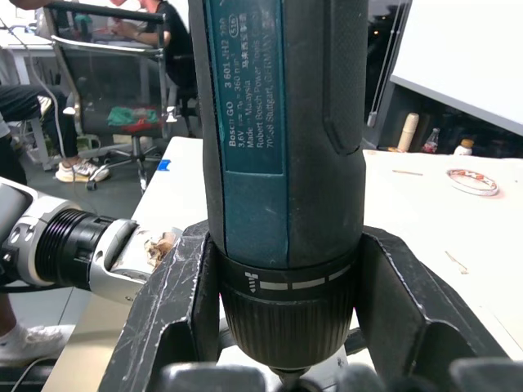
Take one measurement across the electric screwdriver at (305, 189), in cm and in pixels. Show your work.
Real size ≈ 3.6 cm
Endpoints: (206, 189), (364, 189)
Size in pixels = 364 − 206 = 158 px
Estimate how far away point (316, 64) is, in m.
0.06
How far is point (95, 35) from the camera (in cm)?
132.0
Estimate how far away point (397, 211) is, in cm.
48.9
